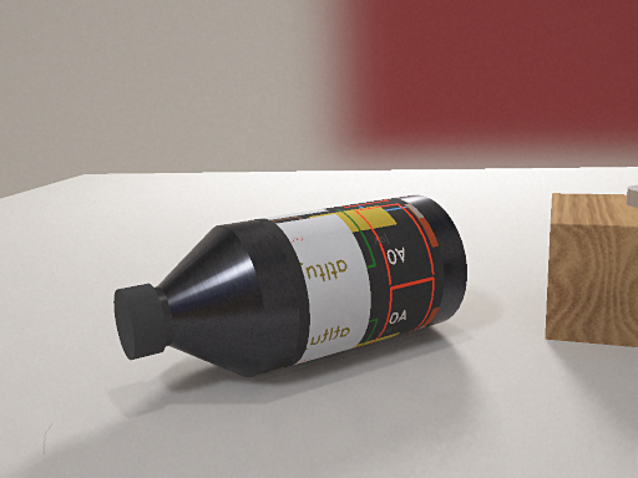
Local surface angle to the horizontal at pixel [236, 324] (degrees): 90°
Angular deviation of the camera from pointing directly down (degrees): 76°
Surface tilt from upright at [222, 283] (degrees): 30°
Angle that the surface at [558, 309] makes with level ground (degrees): 90°
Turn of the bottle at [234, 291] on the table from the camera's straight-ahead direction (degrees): 59°
